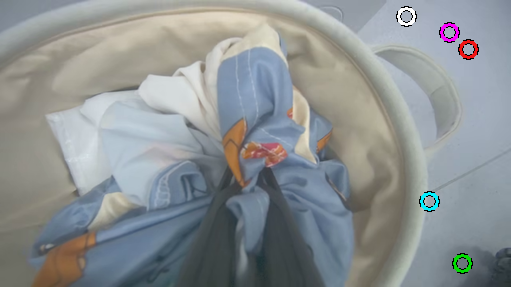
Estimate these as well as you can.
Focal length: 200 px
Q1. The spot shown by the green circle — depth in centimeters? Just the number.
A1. 33.8

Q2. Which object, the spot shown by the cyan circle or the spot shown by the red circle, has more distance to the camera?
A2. spot shown by the red circle

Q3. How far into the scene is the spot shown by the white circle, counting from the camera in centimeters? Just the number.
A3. 43.2

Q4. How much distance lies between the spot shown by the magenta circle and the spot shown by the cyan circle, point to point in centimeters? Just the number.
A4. 39.7

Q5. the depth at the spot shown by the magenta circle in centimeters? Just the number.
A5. 43.3

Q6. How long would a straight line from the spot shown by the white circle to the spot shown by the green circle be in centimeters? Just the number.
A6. 52.3

